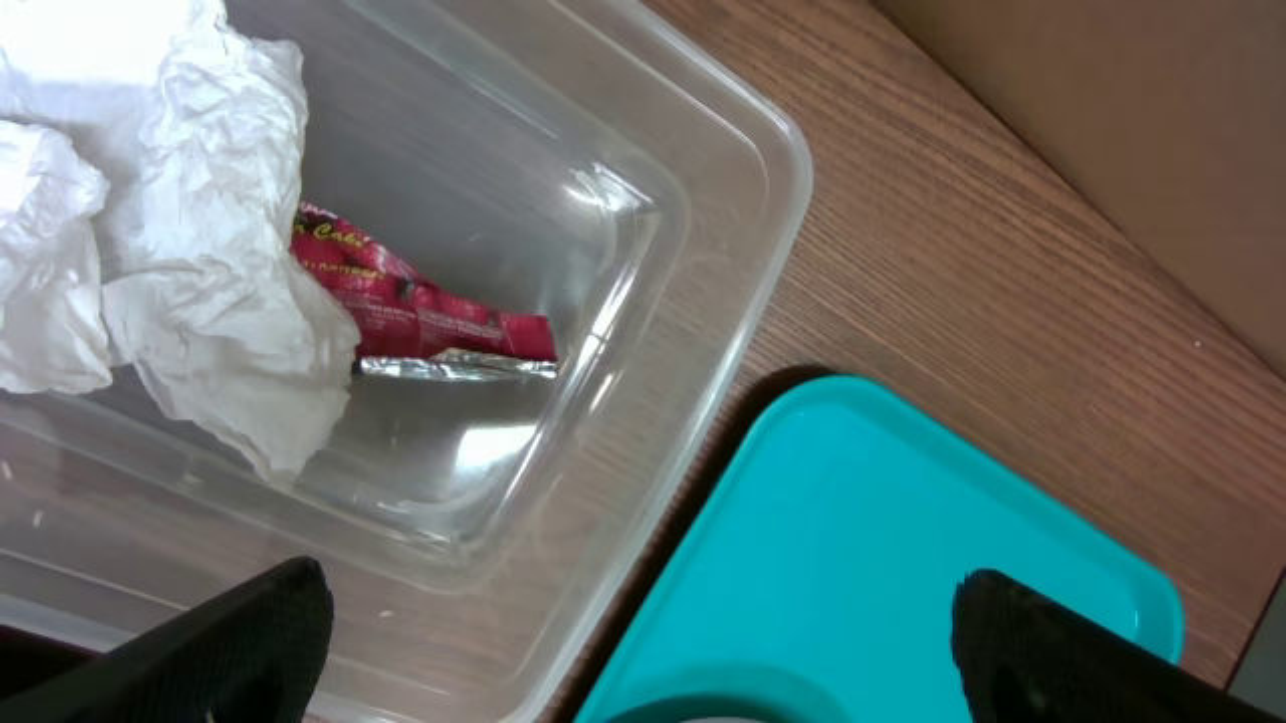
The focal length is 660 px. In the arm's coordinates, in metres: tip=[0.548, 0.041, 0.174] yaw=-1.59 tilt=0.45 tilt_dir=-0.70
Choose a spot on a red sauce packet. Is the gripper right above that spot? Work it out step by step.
Red sauce packet: at (435, 338)
Spot straight below the gripper: (515, 400)
Error right in the picture: about -0.030 m
Error up in the picture: about 0.027 m
Picture right, in the arm's axes = (cos(yaw), sin(yaw)) = (cos(-1.59), sin(-1.59)) = (-0.019, -1.000)
Picture up, in the arm's axes = (-sin(yaw), cos(yaw)) = (1.000, -0.019)
Move = error right * picture right + error up * picture up = -0.030 * (-0.019, -1.000) + 0.027 * (1.000, -0.019) = (0.028, 0.029) m
Goal = tip + move = (0.548, 0.041) + (0.028, 0.029) = (0.576, 0.070) m
Distance to move = sqrt(0.028^2 + 0.029^2) = 0.040 m
Lined up (within 0.02 m)? 0.040 >= 0.02, so no
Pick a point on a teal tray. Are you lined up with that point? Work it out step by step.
Teal tray: at (792, 623)
Spot straight below the gripper: (515, 400)
Error right in the picture: about 0.129 m
Error up in the picture: about -0.114 m
Picture right, in the arm's axes = (cos(yaw), sin(yaw)) = (cos(-1.59), sin(-1.59)) = (-0.019, -1.000)
Picture up, in the arm's axes = (-sin(yaw), cos(yaw)) = (1.000, -0.019)
Move = error right * picture right + error up * picture up = 0.129 * (-0.019, -1.000) + (-0.114) * (1.000, -0.019) = (-0.116, -0.127) m
Goal = tip + move = (0.548, 0.041) + (-0.116, -0.127) = (0.432, -0.086) m
Distance to move = sqrt((-0.116)^2 + (-0.127)^2) = 0.172 m
Lined up (within 0.02 m)? 0.172 >= 0.02, so no
